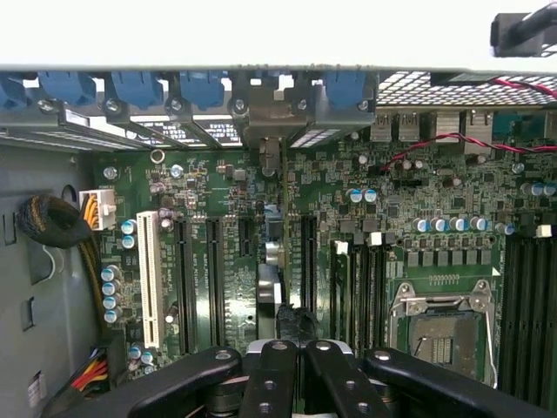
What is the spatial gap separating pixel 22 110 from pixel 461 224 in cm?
24.4

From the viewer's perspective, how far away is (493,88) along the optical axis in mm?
148

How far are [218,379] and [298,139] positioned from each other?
0.112 m

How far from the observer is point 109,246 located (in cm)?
22.1

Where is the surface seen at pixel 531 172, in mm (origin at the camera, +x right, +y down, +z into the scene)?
(175, -28, 234)

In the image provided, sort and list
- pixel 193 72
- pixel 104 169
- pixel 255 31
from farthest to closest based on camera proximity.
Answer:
pixel 104 169 > pixel 193 72 > pixel 255 31

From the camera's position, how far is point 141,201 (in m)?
0.220

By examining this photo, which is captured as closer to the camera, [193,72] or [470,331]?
[193,72]

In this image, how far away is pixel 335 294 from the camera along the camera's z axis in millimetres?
227

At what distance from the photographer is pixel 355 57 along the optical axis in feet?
0.240

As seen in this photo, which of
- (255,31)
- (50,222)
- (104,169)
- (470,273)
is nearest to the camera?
(255,31)

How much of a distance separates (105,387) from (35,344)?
2.27 inches

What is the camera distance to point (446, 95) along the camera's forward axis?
165 millimetres

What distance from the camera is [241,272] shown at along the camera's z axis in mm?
228

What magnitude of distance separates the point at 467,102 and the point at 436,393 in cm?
15.6

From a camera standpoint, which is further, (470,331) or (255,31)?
(470,331)

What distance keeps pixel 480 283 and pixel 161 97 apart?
9.42 inches

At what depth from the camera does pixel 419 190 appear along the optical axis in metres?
0.230

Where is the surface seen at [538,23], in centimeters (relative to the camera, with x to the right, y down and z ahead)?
(5.4, -4.0, 7.1)

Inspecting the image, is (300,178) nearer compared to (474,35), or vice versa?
(474,35)

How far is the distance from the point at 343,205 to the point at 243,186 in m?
0.067

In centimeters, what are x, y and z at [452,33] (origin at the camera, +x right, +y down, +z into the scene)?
(3.8, -3.9, 7.4)

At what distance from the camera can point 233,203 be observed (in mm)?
224
